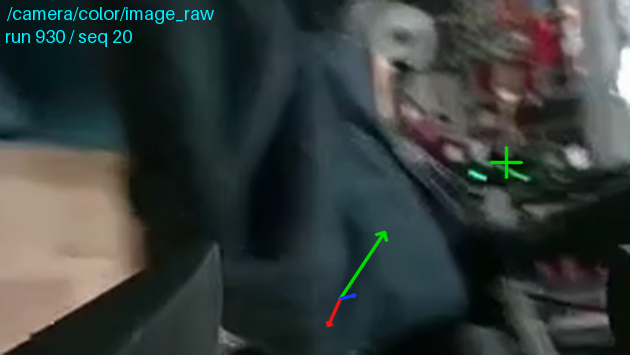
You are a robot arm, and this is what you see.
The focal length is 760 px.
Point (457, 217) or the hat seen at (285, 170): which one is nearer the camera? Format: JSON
{"estimate": "hat seen at (285, 170)"}
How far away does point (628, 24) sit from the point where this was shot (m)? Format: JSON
{"estimate_m": 4.874}
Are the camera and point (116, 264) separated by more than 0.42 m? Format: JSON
{"estimate": true}
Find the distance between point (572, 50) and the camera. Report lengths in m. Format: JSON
{"estimate_m": 4.939}
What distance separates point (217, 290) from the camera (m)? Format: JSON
{"estimate_m": 0.102}
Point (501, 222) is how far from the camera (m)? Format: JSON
{"estimate_m": 0.275}
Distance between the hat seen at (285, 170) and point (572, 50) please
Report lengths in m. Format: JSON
{"estimate_m": 5.138}
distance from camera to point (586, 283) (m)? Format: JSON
{"estimate_m": 0.269}
